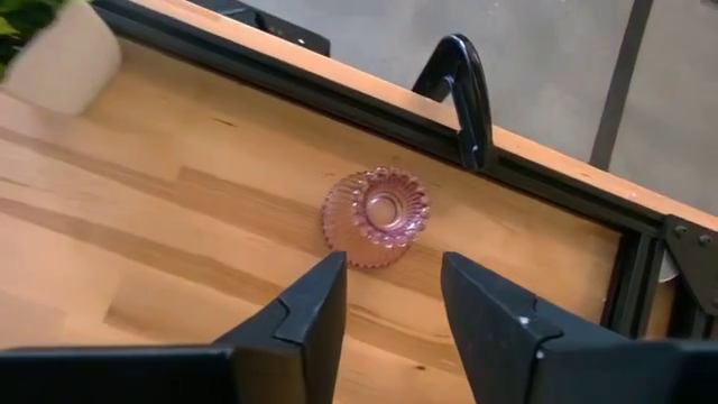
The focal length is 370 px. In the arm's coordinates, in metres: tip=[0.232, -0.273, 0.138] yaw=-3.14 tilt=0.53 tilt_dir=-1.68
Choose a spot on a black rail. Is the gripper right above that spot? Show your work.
Black rail: pixel (336, 95)
Going straight down, the gripper lands at: (368, 262)
Gap right in the picture ≈ -0.024 m
Gap up in the picture ≈ 0.111 m
Picture right, in the arm's axes = (cos(yaw), sin(yaw)) = (cos(-3.14), sin(-3.14)) = (-1.000, -0.002)
Picture up, in the arm's axes = (-sin(yaw), cos(yaw)) = (0.002, -1.000)
Move = gap right * picture right + gap up * picture up = -0.024 * (-1.000, -0.002) + 0.111 * (0.002, -1.000) = (0.024, -0.111) m
Goal = tip + move = (0.232, -0.273) + (0.024, -0.111) = (0.256, -0.384) m
Length of the move = sqrt(0.024^2 + (-0.111)^2) = 0.114 m
Lined up (within 0.02 m)? 0.114 >= 0.02, so no
